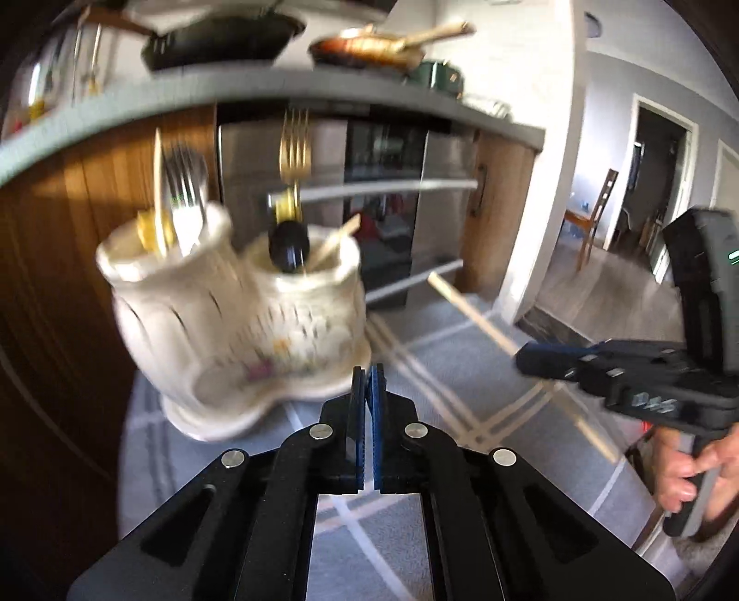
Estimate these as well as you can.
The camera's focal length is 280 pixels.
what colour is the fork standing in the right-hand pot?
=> gold
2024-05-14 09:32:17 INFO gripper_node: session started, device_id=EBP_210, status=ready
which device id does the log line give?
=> EBP_210
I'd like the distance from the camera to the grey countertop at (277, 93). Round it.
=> 27 cm.
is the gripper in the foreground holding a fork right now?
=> No, its jaws are closed with nothing visible between them.
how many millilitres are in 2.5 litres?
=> 2500 ml
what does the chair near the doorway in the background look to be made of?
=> It looks like it's made of wood.
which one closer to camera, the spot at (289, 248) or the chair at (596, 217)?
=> The spot at (289, 248).
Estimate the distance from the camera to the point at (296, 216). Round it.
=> 21 cm.
